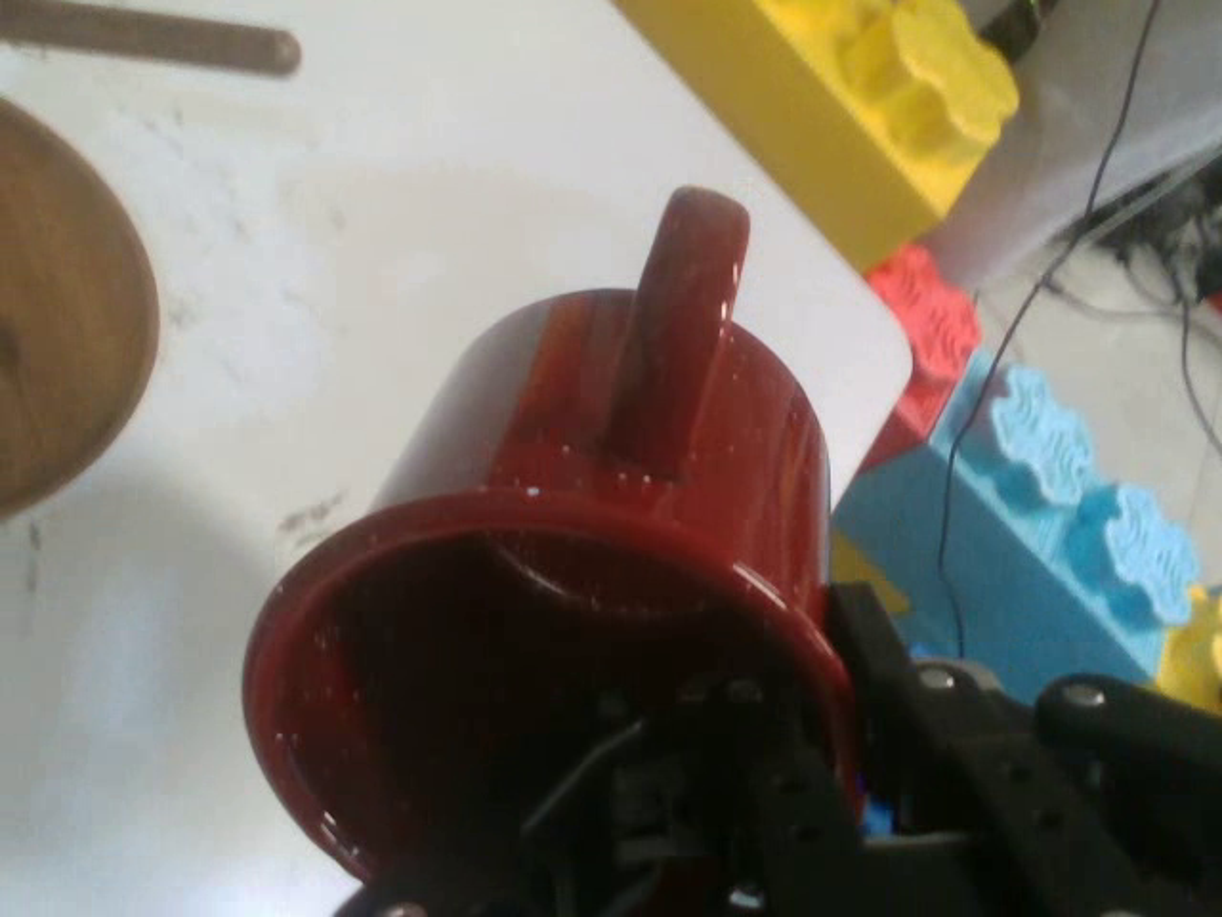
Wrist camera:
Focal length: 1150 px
[request] Tell me the coordinates of the red mug in the camera's frame of reference, where the axes are x right, y up, z backward, in cm.
[reply] (-0.1, -0.7, -13.6)
[request] Give the position of the handle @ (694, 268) in the camera frame (x right, y up, z backward), in cm.
[reply] (1.0, 2.4, -14.9)
